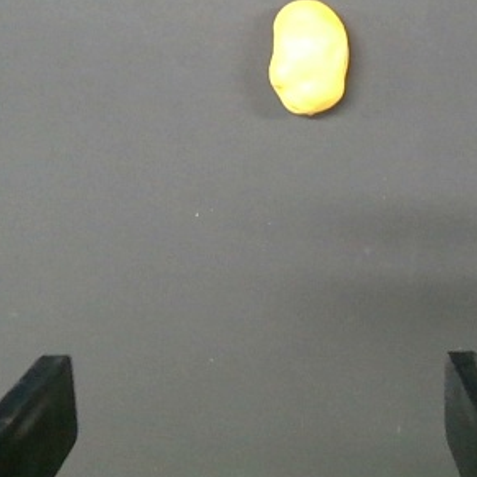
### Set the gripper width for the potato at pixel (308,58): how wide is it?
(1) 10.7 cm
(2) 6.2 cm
(2) 6.2 cm

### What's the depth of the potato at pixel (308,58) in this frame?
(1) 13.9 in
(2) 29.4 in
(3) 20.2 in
(3) 20.2 in

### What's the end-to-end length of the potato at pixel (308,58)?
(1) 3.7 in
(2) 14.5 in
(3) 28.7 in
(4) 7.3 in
(1) 3.7 in

